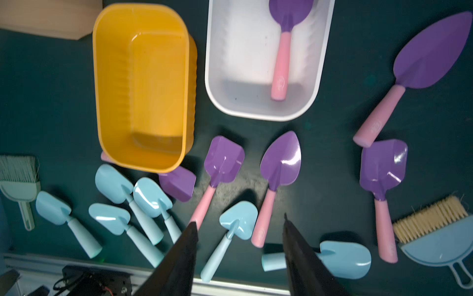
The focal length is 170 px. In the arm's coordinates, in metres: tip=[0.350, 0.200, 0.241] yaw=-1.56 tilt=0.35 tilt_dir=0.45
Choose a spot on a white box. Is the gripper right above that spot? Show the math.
White box: pixel (261, 116)
Going straight down, the gripper lands at: (255, 150)
Offset right in the image ≈ 0.011 m
Offset up in the image ≈ 0.061 m
Image right, in the arm's axes = (cos(yaw), sin(yaw)) = (cos(-1.56), sin(-1.56)) = (0.011, -1.000)
Image up, in the arm's axes = (-sin(yaw), cos(yaw)) = (1.000, 0.011)
Move = offset right × image right + offset up × image up = 0.011 × (0.011, -1.000) + 0.061 × (1.000, 0.011) = (0.061, -0.010) m
Goal = tip + move = (0.350, 0.200) + (0.061, -0.010) = (0.411, 0.190) m
Length of the move = √(0.061² + (-0.010)²) = 0.062 m
Lined up (within 0.02 m)? 0.062 ≥ 0.02, so no
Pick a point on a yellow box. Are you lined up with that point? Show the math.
Yellow box: pixel (99, 89)
Going straight down, the gripper lands at: (255, 150)
Offset right in the image ≈ -0.261 m
Offset up in the image ≈ 0.099 m
Image right, in the arm's axes = (cos(yaw), sin(yaw)) = (cos(-1.56), sin(-1.56)) = (0.011, -1.000)
Image up, in the arm's axes = (-sin(yaw), cos(yaw)) = (1.000, 0.011)
Move = offset right × image right + offset up × image up = -0.261 × (0.011, -1.000) + 0.099 × (1.000, 0.011) = (0.096, 0.262) m
Goal = tip + move = (0.350, 0.200) + (0.096, 0.262) = (0.446, 0.462) m
Length of the move = √(0.096² + 0.262²) = 0.279 m
Lined up (within 0.02 m)? 0.279 ≥ 0.02, so no
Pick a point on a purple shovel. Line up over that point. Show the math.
Purple shovel: pixel (283, 48)
Going straight down, the gripper lands at: (255, 150)
Offset right in the image ≈ 0.042 m
Offset up in the image ≈ 0.160 m
Image right, in the arm's axes = (cos(yaw), sin(yaw)) = (cos(-1.56), sin(-1.56)) = (0.011, -1.000)
Image up, in the arm's axes = (-sin(yaw), cos(yaw)) = (1.000, 0.011)
Move = offset right × image right + offset up × image up = 0.042 × (0.011, -1.000) + 0.160 × (1.000, 0.011) = (0.160, -0.040) m
Goal = tip + move = (0.350, 0.200) + (0.160, -0.040) = (0.510, 0.160) m
Length of the move = √(0.160² + (-0.040)²) = 0.165 m
Already lined up (within 0.02 m)? 0.165 ≥ 0.02, so no
